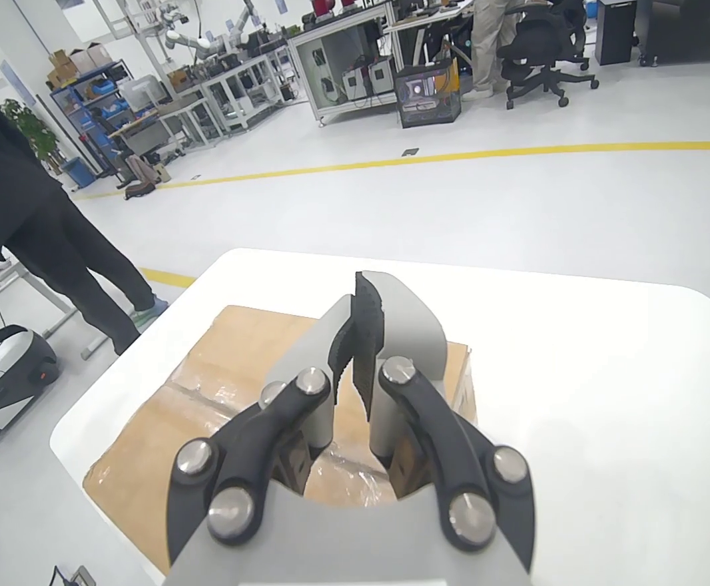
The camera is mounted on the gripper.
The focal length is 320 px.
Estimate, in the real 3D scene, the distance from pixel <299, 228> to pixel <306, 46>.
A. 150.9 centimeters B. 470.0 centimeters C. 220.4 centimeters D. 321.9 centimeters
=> C. 220.4 centimeters
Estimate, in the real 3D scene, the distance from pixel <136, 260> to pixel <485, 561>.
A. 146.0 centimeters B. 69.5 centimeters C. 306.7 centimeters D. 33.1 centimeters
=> C. 306.7 centimeters
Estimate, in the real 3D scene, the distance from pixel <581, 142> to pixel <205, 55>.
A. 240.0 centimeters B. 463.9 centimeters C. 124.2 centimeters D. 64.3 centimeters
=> B. 463.9 centimeters
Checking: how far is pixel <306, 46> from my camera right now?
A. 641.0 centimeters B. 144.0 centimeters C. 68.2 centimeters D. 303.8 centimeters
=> D. 303.8 centimeters
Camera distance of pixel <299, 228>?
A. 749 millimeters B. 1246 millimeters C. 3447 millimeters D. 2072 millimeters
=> D. 2072 millimeters
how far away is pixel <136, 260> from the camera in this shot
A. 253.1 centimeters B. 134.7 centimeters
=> A. 253.1 centimeters
